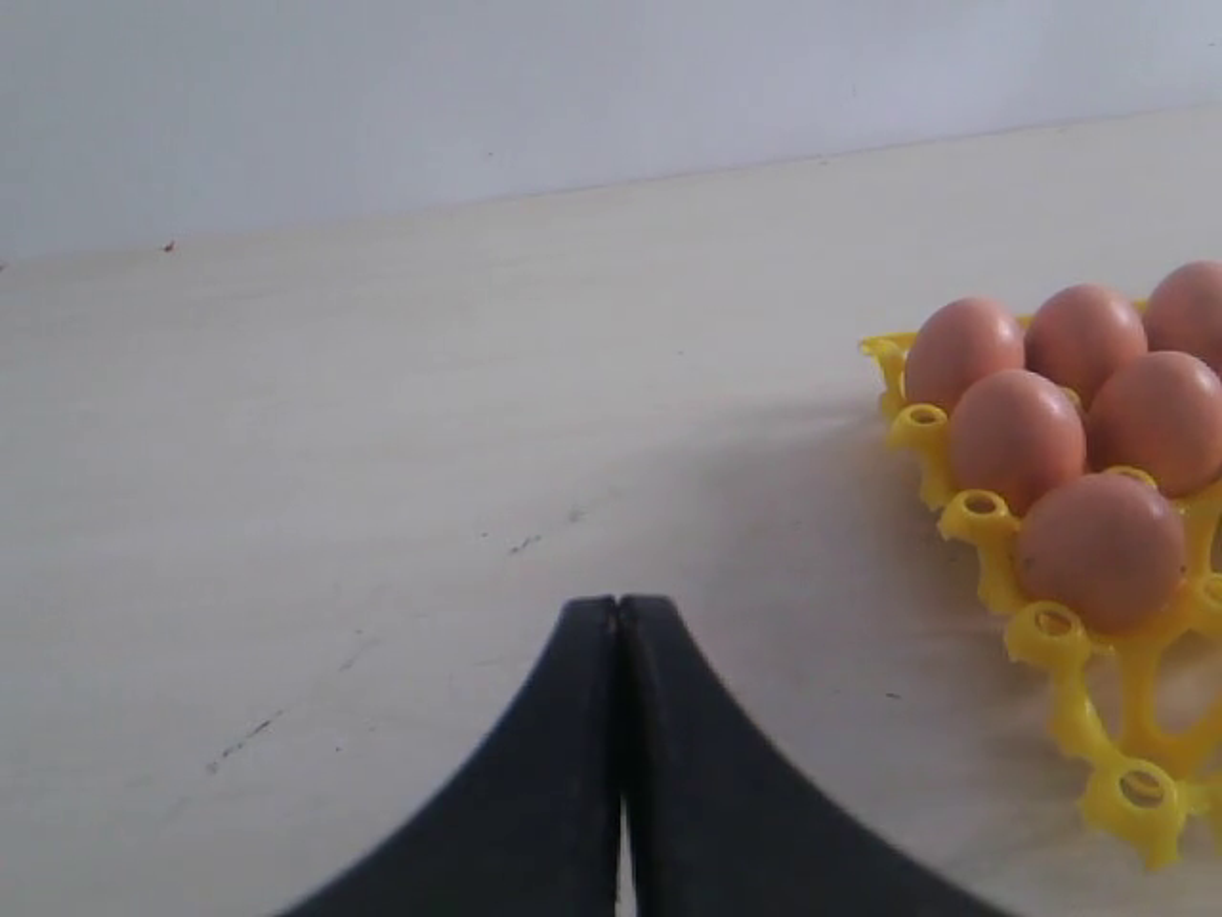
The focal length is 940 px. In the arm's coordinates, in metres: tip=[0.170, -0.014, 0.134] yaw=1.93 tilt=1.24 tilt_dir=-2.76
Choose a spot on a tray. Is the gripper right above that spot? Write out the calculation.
Tray: pixel (1117, 795)
Going straight down, the gripper lands: below the picture
Gap right in the picture ~ 0.114 m
Gap up in the picture ~ 0.048 m
Picture right, in the arm's axes = (cos(yaw), sin(yaw)) = (cos(1.93), sin(1.93)) = (-0.352, 0.936)
Picture up, in the arm's axes = (-sin(yaw), cos(yaw)) = (-0.936, -0.352)
Move = gap right * picture right + gap up * picture up = 0.114 * (-0.352, 0.936) + 0.048 * (-0.936, -0.352) = (-0.085, 0.090) m
Goal = tip + move = (0.170, -0.014) + (-0.085, 0.090) = (0.085, 0.076) m
Length of the move = sqrt((-0.085)**2 + 0.090**2) = 0.124 m
Lined up (within 0.02 m)? 0.124 >= 0.02, so no
